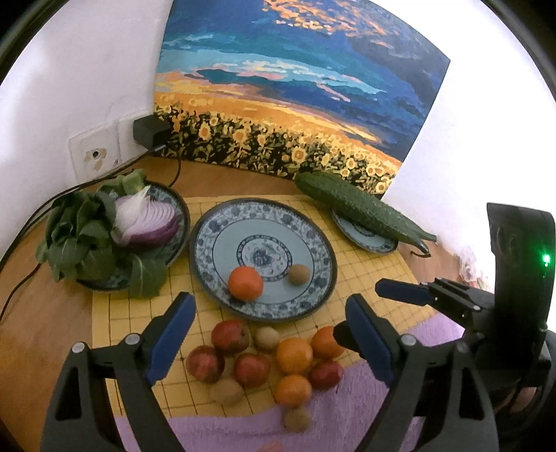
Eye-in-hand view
Farther one, the central plate near (315, 243) or point (320, 379)? -> The central plate near (315, 243)
Which sits further from the lens, point (163, 330) or point (384, 200)? -> Point (384, 200)
Depth to point (214, 127), please. -> About 32.5 centimetres
How far is point (305, 63) from me, looking through this camera? -> About 24.6 centimetres
